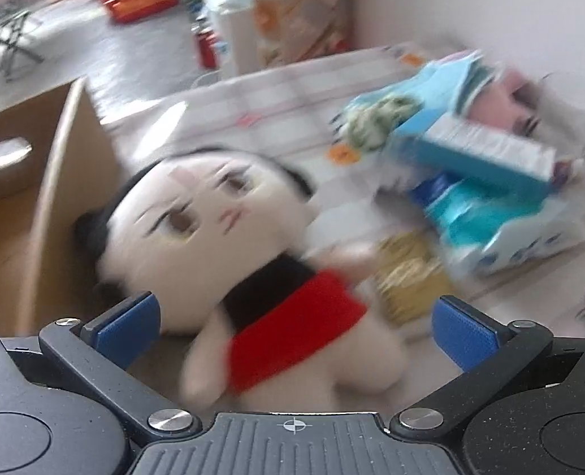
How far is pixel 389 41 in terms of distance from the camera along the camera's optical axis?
2.392ft

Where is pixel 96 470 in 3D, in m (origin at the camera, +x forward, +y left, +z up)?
(0.049, 0.027, -0.034)

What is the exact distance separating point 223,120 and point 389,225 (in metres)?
0.23

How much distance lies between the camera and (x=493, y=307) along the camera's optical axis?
27.6 cm

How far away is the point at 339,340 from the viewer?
0.23 meters

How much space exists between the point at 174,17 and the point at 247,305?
204.3 cm

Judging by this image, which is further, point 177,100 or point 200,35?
point 200,35

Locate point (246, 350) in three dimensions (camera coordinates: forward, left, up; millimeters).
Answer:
(214, 24, -59)

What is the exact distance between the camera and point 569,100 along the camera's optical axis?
34.4 cm

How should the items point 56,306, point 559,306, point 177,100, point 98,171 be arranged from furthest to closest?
point 177,100 → point 98,171 → point 559,306 → point 56,306

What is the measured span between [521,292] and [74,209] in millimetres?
333

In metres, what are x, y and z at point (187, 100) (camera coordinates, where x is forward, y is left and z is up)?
(0.501, 0.131, 0.169)

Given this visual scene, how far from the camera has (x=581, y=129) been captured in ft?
1.07

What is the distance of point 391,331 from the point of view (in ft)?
0.86

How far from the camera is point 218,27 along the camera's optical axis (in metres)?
0.99

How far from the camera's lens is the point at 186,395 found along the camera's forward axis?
20.3 cm

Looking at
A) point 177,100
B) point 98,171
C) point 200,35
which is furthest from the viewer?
point 200,35

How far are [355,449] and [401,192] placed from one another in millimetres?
302

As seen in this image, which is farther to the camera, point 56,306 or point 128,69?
point 128,69

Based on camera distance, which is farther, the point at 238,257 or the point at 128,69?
the point at 128,69

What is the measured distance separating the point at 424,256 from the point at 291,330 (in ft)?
0.40

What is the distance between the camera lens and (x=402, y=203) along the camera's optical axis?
36.2 centimetres

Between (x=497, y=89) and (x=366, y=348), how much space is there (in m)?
0.28
